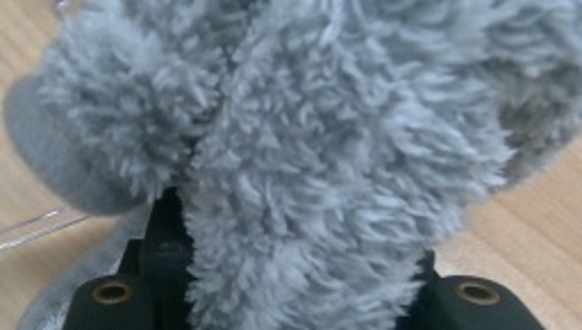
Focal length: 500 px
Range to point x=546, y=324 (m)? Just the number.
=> 0.131
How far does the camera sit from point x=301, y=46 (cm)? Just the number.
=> 6.4
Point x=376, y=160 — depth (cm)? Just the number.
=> 6.6
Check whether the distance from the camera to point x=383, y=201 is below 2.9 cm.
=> no
